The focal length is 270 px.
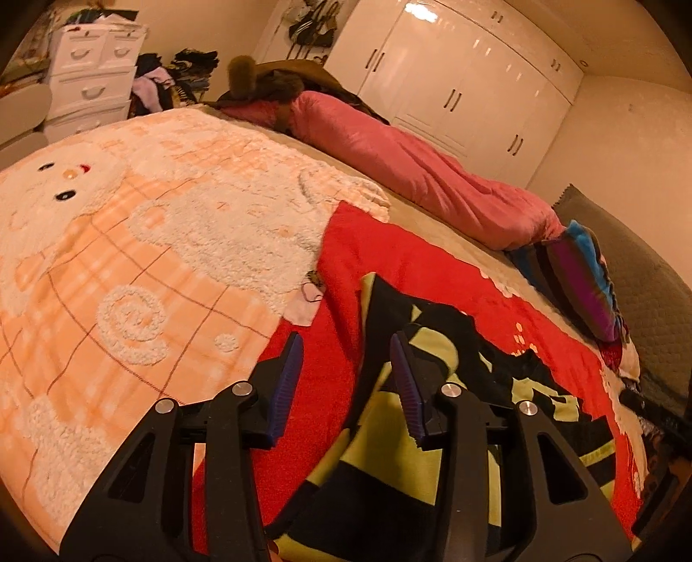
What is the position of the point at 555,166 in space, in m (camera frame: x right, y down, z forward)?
(2.152, -1.120, 1.931)

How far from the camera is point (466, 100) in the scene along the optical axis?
75.58 inches

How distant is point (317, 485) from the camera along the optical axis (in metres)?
0.111

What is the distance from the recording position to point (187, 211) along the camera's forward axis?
0.264m

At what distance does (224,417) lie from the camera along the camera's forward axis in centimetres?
6.2

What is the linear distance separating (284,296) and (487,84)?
2764 millimetres

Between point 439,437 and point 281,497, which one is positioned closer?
point 439,437

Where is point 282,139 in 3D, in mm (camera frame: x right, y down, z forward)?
(-186, -394, 684)

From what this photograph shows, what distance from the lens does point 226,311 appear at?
197 mm

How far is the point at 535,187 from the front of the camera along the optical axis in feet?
7.194

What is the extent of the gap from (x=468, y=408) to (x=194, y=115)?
0.844 meters

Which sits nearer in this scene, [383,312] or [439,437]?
[439,437]

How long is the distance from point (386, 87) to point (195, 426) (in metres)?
2.610

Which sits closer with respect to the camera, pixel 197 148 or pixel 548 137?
pixel 197 148

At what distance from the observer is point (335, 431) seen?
15.2 cm

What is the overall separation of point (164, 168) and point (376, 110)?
91.26 inches

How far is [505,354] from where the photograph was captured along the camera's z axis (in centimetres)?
30.7
